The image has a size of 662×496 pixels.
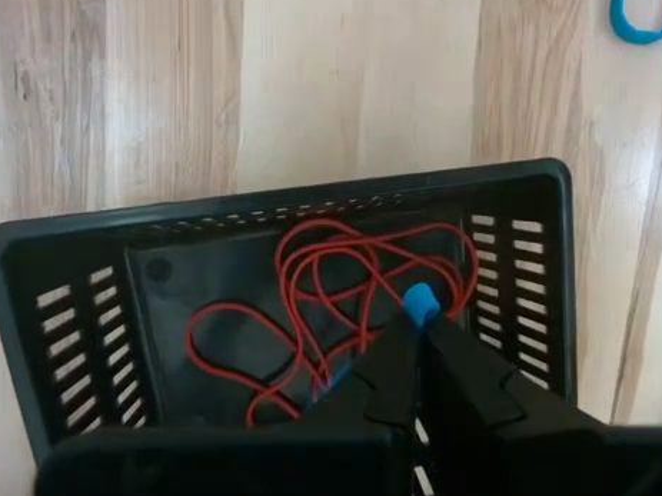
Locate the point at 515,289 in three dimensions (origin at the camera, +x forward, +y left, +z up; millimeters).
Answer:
(159, -66, -15)

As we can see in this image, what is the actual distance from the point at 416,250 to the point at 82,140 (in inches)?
4.90

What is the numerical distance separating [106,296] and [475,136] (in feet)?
0.482

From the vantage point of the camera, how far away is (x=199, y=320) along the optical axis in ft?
0.580

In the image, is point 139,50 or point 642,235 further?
point 642,235

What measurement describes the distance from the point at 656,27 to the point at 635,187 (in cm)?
6.8

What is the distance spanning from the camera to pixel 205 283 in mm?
175

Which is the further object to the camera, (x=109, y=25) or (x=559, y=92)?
(x=559, y=92)

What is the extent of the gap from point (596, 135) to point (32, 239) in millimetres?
203

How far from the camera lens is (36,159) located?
0.538 ft

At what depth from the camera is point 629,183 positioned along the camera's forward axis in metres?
0.193

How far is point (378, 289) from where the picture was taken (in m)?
0.183

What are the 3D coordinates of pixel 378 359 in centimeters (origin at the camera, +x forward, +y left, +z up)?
(7.8, -0.8, -1.9)

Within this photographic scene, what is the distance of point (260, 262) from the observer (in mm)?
176

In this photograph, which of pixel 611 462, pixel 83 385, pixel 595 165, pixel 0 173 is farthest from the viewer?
pixel 595 165

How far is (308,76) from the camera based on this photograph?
171 mm

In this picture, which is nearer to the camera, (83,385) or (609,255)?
(83,385)

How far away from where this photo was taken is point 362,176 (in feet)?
0.586

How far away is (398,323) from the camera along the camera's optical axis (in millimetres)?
98

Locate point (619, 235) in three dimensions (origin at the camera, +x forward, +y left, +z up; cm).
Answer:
(19.7, -13.1, 0.6)

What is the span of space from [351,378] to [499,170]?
0.272 feet

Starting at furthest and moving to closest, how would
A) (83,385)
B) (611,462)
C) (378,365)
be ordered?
1. (83,385)
2. (378,365)
3. (611,462)

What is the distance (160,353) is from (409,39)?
15.0 cm
